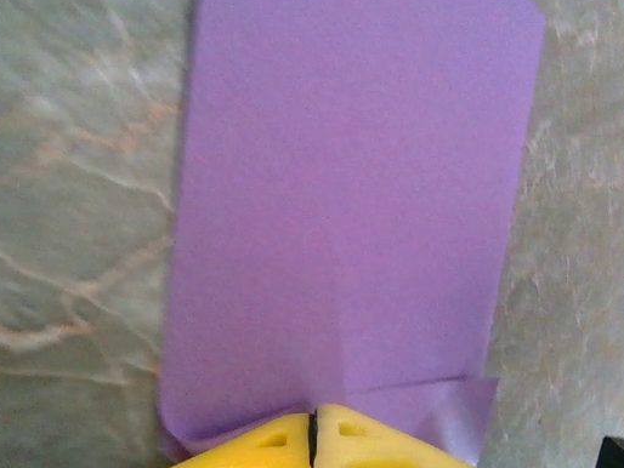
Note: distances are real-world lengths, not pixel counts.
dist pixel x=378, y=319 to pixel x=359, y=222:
23 mm
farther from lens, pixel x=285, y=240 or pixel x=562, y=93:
pixel x=562, y=93
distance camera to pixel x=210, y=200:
75 mm
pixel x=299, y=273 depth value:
88 mm
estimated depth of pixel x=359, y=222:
97 mm
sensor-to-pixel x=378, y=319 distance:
104 mm
